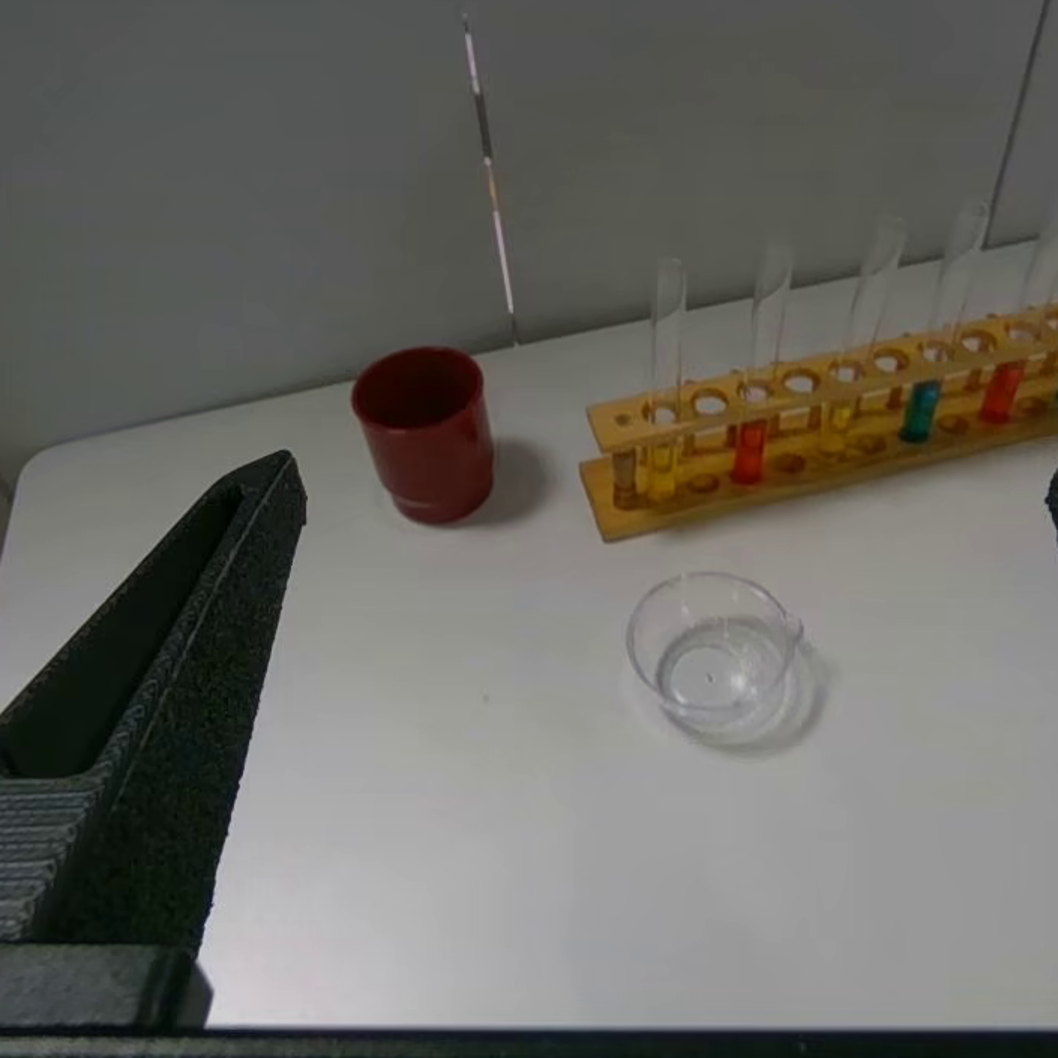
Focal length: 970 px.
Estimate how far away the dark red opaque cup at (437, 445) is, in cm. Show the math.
Physical span ≈ 11.1 cm
Edge pixels: (402, 350), (463, 514)
Apparent span = √((463 − 402)² + (514 − 350)²) = 175 px
Depth = focal length × physical span / apparent span = 970 × 11.1 / 175 = 61.5 cm
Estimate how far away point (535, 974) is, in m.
0.444
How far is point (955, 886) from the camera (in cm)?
45.7
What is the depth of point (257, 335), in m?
0.703
